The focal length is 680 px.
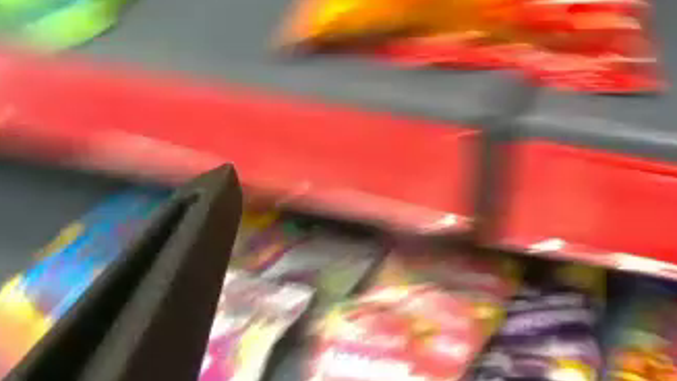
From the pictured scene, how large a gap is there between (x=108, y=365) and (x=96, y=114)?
0.966 ft

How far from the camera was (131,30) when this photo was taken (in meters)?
0.371

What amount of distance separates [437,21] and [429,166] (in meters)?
0.058

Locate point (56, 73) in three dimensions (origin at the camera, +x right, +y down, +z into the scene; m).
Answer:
(-0.137, -0.057, 0.366)

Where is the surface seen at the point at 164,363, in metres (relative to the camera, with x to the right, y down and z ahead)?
(-0.023, 0.023, 0.094)

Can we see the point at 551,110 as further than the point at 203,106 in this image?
No

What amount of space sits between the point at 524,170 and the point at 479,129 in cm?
2.4

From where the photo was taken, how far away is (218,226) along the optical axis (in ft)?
0.383

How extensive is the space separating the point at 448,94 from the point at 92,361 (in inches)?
8.07

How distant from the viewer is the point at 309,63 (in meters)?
0.309

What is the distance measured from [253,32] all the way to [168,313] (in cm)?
26.4

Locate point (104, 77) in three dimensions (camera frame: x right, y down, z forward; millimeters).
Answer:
(-109, -53, 349)

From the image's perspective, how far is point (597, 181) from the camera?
0.735 feet

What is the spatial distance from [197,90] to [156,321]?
0.785 feet

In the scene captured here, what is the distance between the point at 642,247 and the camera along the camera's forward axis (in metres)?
0.221

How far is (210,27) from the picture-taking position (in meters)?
0.355

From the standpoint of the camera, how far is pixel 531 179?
0.787ft

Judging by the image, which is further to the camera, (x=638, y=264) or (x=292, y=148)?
(x=292, y=148)

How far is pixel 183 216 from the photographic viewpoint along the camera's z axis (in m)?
0.112

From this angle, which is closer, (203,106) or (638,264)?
(638,264)

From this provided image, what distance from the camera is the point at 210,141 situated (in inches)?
12.76
